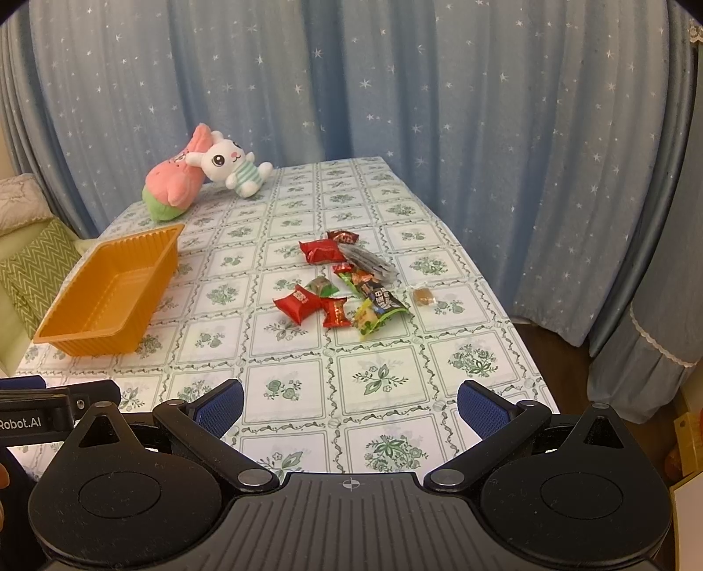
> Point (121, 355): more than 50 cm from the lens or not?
no
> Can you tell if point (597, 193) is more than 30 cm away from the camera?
yes
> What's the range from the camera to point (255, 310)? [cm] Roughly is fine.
42
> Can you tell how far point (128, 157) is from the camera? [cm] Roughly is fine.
95
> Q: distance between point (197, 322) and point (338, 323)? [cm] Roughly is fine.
20
